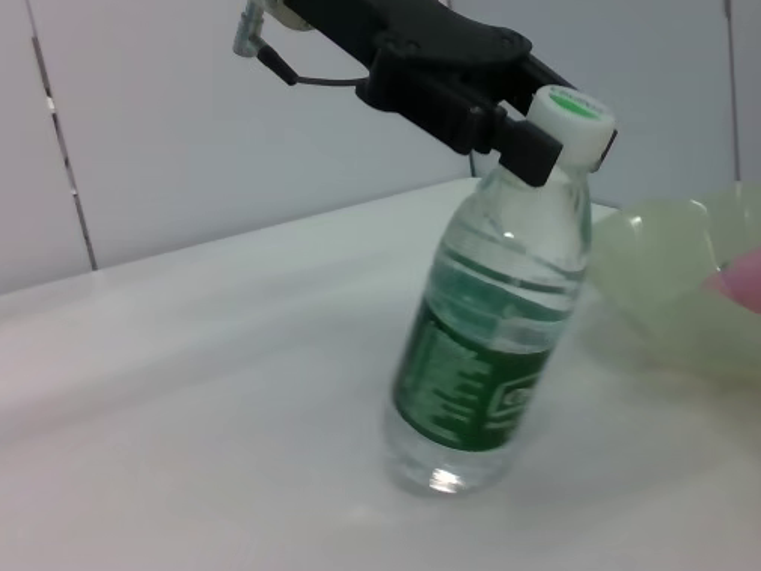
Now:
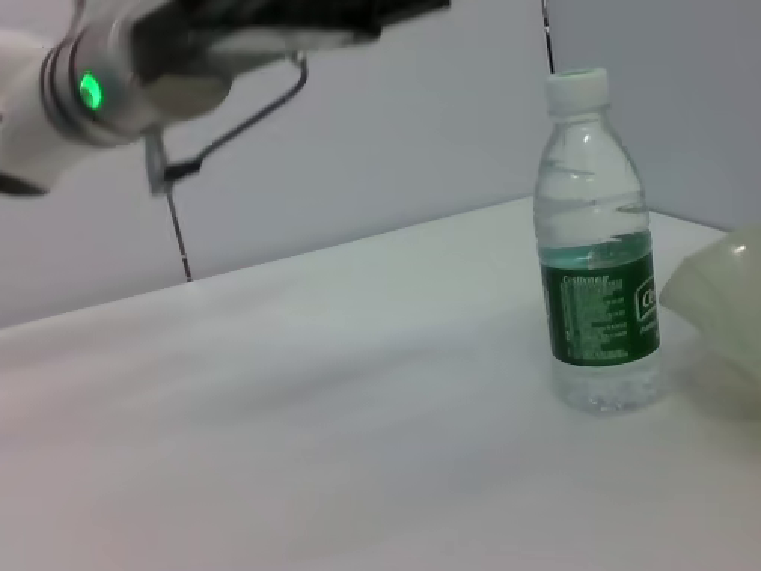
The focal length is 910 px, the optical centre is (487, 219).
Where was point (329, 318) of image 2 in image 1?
[242, 299]
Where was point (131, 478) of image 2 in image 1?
[49, 450]
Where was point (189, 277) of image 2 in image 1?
[94, 267]
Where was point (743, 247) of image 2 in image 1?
[639, 219]
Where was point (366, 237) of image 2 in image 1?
[276, 224]
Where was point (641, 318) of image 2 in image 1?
hidden
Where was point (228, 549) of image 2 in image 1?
[152, 506]
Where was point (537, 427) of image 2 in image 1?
hidden
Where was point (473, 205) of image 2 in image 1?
[383, 193]
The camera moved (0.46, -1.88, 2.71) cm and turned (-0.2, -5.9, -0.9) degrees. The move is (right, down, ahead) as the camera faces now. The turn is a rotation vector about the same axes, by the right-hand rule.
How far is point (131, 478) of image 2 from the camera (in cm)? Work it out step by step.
Match in image 1: (49, 450)
Lens distortion: small
With the camera's turn undone = (49, 450) rotated by (0.2, 5.9, 0.9) degrees = (156, 431)
Disparity in y = 431 - 478 = -47 px
Pixels from centre = 431 - 219 = 212 px
Depth = (focal length * move down - pixels from centre * move ahead) / disparity = (910 * (-1.88) - 212 * 2.71) / (-47) = (-1710.8 - 574.52) / (-47) = -2285.32 / (-47) = 48.6 cm
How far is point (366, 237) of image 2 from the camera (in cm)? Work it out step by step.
Match in image 1: (276, 224)
Lens distortion: small
With the camera's turn undone = (276, 224) rotated by (0.2, 5.9, 0.9) degrees = (373, 218)
Disparity in y = 218 - 237 = -19 px
Pixels from centre = 218 - 219 = -1 px
Depth = (focal length * move down - pixels from centre * move ahead) / disparity = (910 * (-1.88) - (-1) * 2.71) / (-19) = (-1710.8 - (-2.71)) / (-19) = -1708.09 / (-19) = 89.9 cm
